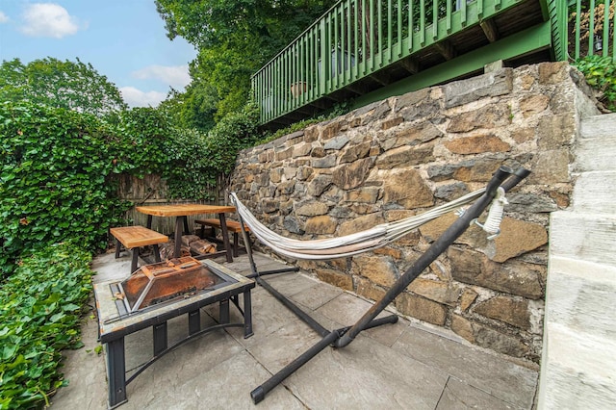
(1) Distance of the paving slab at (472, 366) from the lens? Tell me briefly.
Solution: Around 1.43 m.
